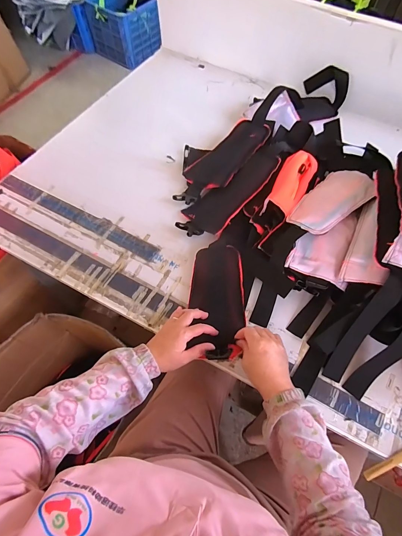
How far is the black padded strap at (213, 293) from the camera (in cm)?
56.9
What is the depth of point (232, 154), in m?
0.693
